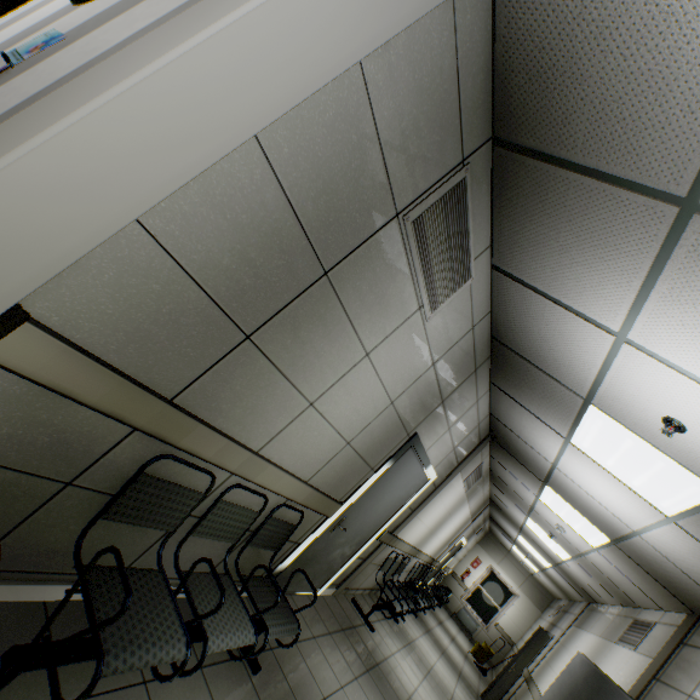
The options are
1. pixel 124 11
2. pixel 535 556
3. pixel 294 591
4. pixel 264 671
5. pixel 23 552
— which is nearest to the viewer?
pixel 124 11

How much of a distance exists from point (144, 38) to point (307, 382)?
5.49ft

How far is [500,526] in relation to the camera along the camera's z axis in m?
12.2

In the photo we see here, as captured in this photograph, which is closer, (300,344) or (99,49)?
(99,49)

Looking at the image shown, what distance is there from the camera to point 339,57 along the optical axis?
1312 mm

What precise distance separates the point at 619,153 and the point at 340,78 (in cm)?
120

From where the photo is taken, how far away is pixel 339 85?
1.40m

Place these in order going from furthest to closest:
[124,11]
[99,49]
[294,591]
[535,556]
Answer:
[535,556] → [294,591] → [124,11] → [99,49]

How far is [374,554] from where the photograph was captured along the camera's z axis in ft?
19.0

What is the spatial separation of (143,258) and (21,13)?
256 cm

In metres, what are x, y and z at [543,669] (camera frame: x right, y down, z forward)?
(4.14, 6.80, 8.34)

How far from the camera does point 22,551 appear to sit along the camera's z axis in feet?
5.84

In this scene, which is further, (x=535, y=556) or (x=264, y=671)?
(x=535, y=556)

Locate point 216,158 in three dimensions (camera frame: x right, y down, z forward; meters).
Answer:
(-0.44, -0.63, 1.27)

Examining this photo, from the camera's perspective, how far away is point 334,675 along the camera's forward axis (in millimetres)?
3970

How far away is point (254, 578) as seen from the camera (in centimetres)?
293

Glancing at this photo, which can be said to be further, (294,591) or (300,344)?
(294,591)

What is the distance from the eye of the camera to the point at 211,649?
6.69ft

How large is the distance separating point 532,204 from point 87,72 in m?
2.07

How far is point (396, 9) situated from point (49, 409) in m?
1.91

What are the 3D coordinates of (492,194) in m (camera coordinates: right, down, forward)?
(0.89, -0.97, 2.37)

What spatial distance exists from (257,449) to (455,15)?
2.39 metres

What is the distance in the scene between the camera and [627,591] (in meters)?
6.02
